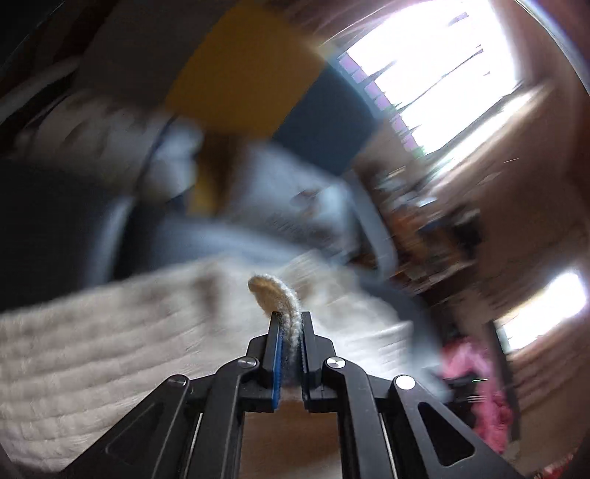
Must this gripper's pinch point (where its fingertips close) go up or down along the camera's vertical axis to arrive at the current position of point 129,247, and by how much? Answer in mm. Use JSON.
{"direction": "up", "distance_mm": 43}

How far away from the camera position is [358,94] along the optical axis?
2.160 ft

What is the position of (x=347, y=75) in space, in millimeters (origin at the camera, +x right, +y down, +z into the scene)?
(194, -635, 594)

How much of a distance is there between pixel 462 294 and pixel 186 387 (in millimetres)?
3054

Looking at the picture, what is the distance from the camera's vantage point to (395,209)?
3.971 ft

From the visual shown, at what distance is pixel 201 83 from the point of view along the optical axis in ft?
1.57

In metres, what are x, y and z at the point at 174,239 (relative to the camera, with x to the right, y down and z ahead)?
(-0.126, -0.018, 0.220)

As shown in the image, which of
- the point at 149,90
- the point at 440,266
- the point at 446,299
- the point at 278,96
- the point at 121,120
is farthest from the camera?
the point at 446,299

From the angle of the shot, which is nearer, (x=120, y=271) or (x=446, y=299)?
(x=120, y=271)

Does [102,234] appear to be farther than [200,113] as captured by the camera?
No

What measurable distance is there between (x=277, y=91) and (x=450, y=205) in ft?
4.98

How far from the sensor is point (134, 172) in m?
0.34

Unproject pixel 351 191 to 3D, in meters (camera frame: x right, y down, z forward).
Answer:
(0.247, -0.269, 0.897)

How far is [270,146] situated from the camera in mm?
683

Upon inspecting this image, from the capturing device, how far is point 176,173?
0.42 m

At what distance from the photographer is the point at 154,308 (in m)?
0.15

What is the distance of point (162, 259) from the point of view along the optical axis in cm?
19.9

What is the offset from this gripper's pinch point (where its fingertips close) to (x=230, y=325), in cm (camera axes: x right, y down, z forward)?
(-5.3, 2.5, 5.6)

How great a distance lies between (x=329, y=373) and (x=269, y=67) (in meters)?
0.76

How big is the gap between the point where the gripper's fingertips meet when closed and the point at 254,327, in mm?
88

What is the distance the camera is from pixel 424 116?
1.05 m

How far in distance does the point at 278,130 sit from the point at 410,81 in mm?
900

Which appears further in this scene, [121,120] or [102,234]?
[121,120]

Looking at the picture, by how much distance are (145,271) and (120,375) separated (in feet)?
0.34

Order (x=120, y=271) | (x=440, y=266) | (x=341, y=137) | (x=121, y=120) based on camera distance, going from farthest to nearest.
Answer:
(x=440, y=266), (x=341, y=137), (x=121, y=120), (x=120, y=271)

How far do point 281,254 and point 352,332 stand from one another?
0.525 ft

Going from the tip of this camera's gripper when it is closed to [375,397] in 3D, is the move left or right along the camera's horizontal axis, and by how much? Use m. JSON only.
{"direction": "right", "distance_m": 0.028}
